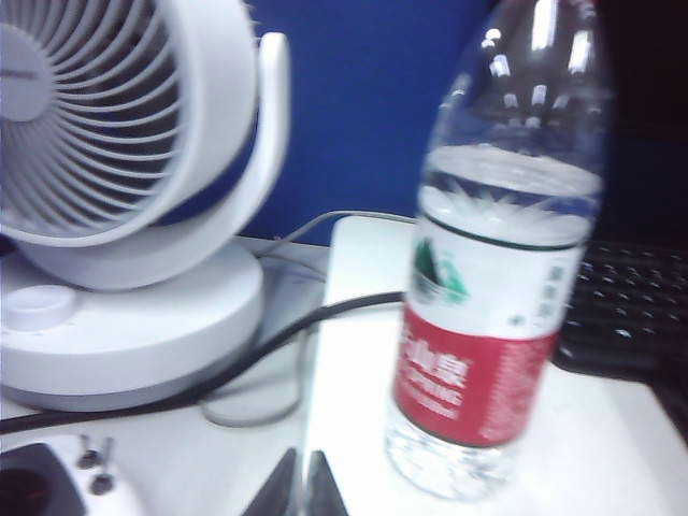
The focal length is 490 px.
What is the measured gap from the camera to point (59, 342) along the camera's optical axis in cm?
28.3

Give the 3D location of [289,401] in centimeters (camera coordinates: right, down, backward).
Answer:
(-4.3, 9.7, -33.4)

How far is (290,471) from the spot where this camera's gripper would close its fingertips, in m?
0.008

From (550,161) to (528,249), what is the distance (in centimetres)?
2.9

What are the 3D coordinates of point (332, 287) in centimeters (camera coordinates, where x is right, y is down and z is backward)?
(-1.5, 2.1, -36.5)

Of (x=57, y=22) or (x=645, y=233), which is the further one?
(x=645, y=233)

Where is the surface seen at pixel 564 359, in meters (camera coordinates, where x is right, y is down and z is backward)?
(0.134, 0.064, -0.311)

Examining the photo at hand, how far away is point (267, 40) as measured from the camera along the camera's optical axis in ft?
1.098

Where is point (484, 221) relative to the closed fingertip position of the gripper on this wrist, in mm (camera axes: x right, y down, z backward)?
(53, -50, -69)

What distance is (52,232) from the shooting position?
291 millimetres

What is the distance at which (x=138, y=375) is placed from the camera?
0.958 ft

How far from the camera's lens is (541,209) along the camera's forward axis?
0.522ft

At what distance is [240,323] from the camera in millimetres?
342

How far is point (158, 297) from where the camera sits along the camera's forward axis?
0.335m

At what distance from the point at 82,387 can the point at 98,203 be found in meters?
0.107

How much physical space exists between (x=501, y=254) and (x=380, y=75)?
14.31 inches

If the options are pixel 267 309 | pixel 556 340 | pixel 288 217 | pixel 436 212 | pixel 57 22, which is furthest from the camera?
pixel 288 217

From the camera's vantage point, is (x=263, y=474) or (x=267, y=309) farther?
(x=267, y=309)

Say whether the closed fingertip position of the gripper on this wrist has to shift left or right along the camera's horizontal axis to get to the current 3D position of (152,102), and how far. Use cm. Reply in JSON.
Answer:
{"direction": "left", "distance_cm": 9.5}

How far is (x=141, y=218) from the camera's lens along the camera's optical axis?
0.276 m

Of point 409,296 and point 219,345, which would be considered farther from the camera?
point 219,345

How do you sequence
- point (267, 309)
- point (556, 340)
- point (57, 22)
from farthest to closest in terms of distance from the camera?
point (267, 309)
point (556, 340)
point (57, 22)

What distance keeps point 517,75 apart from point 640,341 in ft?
0.765

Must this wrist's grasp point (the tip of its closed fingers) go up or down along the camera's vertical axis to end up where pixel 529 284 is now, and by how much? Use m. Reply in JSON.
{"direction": "up", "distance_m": 0.029}

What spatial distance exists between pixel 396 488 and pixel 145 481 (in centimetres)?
14.2

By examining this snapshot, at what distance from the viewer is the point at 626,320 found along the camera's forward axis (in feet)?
1.084

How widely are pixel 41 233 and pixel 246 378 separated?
0.522 feet
